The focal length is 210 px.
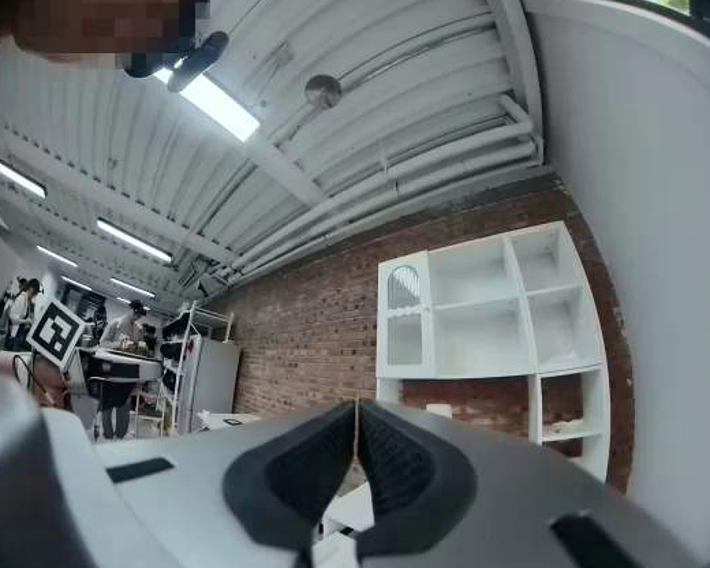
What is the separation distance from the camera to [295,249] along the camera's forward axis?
227.7 cm

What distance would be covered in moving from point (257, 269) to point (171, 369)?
193.1cm

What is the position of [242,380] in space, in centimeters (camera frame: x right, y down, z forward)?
(-144.2, 120.8, 227.6)

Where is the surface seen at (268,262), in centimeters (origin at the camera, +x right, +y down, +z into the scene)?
(-111.5, -28.1, 255.0)

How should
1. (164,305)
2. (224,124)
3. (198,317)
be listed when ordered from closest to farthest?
(224,124) → (198,317) → (164,305)

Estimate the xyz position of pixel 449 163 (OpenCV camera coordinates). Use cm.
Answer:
(68.6, -89.2, 132.8)

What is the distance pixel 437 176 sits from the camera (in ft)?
4.325

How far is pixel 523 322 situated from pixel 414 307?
506 mm

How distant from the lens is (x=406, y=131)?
146.3 centimetres

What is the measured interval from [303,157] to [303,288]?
1301mm

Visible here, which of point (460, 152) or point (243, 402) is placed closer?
point (460, 152)

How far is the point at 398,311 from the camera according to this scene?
1052mm

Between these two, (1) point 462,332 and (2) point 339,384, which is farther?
(2) point 339,384

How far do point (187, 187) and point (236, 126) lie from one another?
1584 millimetres

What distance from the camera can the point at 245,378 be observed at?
7.379ft

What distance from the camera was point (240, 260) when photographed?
8.344 feet

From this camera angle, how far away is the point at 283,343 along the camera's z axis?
6.709ft

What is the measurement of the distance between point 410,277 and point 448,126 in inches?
52.53

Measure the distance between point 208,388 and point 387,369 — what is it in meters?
2.304

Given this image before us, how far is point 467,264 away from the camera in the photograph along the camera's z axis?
44.44 inches

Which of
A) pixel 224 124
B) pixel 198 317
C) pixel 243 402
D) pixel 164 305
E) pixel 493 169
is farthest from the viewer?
pixel 164 305

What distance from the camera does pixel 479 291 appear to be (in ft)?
3.537

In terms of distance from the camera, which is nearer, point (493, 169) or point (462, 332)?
point (462, 332)
